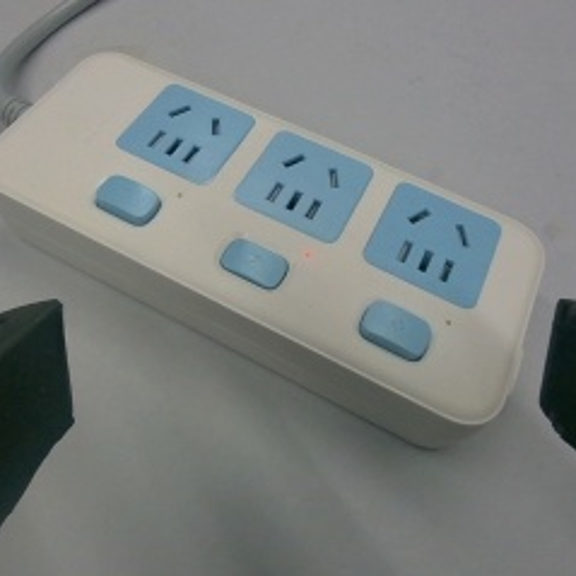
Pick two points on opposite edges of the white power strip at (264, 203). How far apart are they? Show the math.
Real size ≈ 7.2 cm
Edge pixels: (199, 329), (303, 131)
Size in the image = √((303 - 199)² + (329 - 131)²) = 224 px
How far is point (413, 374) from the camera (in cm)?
13.2
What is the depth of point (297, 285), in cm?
14.2
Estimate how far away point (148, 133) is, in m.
0.17
